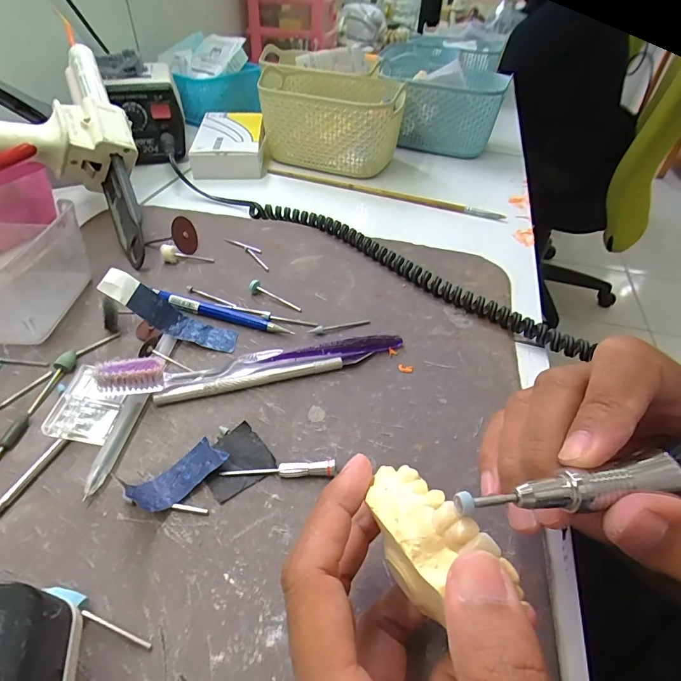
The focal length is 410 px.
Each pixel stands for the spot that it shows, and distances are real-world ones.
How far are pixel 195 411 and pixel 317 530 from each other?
141mm

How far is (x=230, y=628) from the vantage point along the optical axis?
0.168 meters

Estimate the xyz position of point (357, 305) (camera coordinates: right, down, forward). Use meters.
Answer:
(0.014, -0.027, 0.320)

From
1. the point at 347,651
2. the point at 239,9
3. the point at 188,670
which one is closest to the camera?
the point at 347,651

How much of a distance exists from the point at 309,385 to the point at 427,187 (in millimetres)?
343

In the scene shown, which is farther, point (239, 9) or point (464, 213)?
point (239, 9)

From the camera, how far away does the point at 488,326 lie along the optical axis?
0.313 metres

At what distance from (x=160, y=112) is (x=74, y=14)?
173 millimetres

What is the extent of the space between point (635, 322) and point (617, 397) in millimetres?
1791

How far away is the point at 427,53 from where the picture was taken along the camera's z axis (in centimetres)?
70.3

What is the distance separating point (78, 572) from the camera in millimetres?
181

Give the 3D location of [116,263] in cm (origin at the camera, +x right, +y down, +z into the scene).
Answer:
(-18.9, -6.4, 34.9)

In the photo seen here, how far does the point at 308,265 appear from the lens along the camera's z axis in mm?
358

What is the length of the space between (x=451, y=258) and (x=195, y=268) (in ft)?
0.738

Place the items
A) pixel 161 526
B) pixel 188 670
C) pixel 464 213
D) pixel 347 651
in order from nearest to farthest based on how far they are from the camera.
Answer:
pixel 347 651
pixel 188 670
pixel 161 526
pixel 464 213

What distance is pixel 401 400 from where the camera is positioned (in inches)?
10.10

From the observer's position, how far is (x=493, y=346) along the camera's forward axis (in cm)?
29.6

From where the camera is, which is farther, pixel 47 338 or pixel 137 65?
pixel 137 65

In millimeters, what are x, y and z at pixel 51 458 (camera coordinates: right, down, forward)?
(-152, 62, 218)

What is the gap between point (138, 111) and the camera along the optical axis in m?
0.460

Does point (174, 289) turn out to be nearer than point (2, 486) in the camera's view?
No

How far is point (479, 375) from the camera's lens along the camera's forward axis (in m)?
0.275

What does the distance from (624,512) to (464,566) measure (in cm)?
5.1
